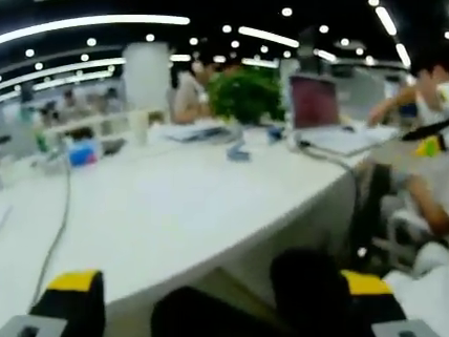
For my lab report, what is the width of the plant at (243, 95)? -> ~27.0 centimeters
Judging from the image, how far is the laptop at (316, 101) from the plant at (243, 95)? -> ~32.3 centimeters
